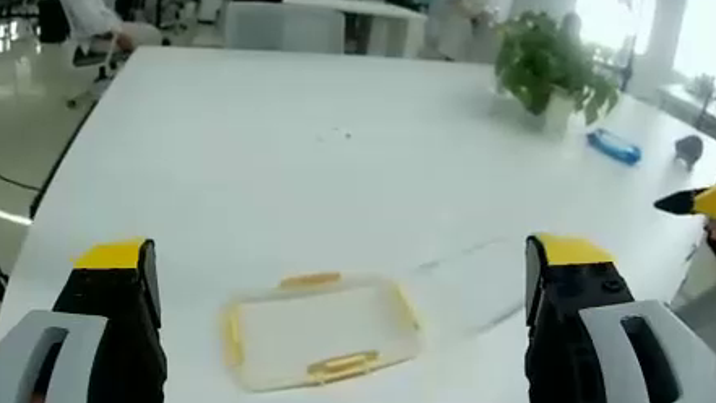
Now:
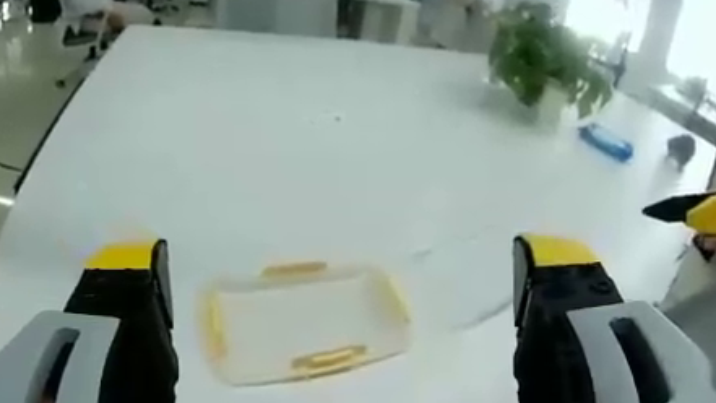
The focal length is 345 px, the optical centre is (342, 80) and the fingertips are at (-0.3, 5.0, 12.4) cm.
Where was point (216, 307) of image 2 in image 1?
[235, 317]
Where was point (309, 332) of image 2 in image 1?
[323, 339]
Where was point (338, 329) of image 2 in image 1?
[351, 335]
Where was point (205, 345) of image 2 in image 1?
[225, 354]
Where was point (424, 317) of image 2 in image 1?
[434, 324]
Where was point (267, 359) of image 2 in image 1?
[283, 366]
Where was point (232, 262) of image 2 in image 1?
[250, 275]
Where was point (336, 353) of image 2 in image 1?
[349, 358]
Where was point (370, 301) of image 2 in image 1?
[382, 309]
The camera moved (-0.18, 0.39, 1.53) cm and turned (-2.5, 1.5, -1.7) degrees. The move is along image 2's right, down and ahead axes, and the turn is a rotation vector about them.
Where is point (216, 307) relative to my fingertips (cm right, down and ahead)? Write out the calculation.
Match in image 1: (235, 317)
Lens distortion: too large to triangulate
Depth by eye ≈ 24.3 cm
Right of the camera ≈ -11.2 cm
Down from the camera ≈ 20.2 cm
From the fingertips = (right, down, depth) - fingertips = (-11.2, 20.2, 24.3) - (-0.3, 5.0, 12.4) = (-10.9, 15.2, 11.9) cm
If I closed now, would that point be between the fingertips? no
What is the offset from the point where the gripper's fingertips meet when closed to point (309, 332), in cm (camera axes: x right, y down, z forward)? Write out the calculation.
Match in image 1: (323, 339)
Lens distortion: too large to triangulate
Depth by eye ≈ 24.0 cm
Right of the camera ≈ -2.9 cm
Down from the camera ≈ 22.0 cm
From the fingertips = (right, down, depth) - fingertips = (-2.9, 22.0, 24.0) - (-0.3, 5.0, 12.4) = (-2.6, 17.0, 11.6) cm
If I closed now, would that point be between the fingertips? no
